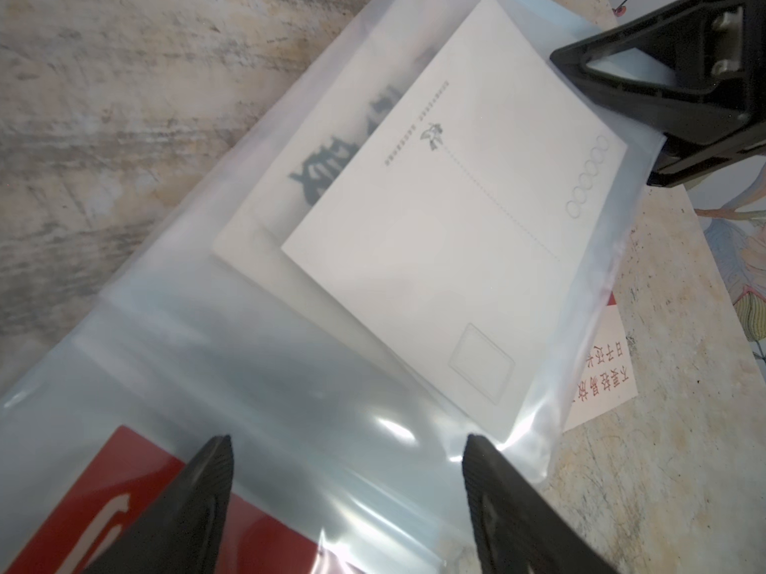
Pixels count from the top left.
Query: From this vantage point, how far off is the flat white postcard @ 455,245? Reply in plain English.
Result: The distance between the lens and the flat white postcard @ 455,245 is 12.6 centimeters.
Query: How much do the fingers need to go left or right to get in line with the flat white postcard @ 455,245? Reply in plain English.
Result: The lateral move that lines the hand up with the flat white postcard @ 455,245 is 4.0 centimeters to the right.
